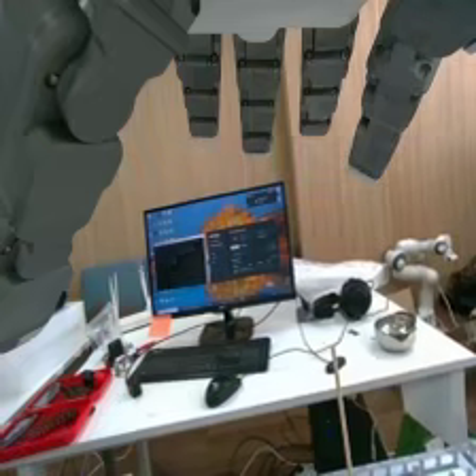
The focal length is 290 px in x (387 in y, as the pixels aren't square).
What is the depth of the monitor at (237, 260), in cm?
110.0
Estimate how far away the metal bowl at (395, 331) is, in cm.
82.4
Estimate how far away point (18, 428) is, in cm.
77.0
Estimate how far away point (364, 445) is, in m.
1.002
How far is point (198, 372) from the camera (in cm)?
87.7
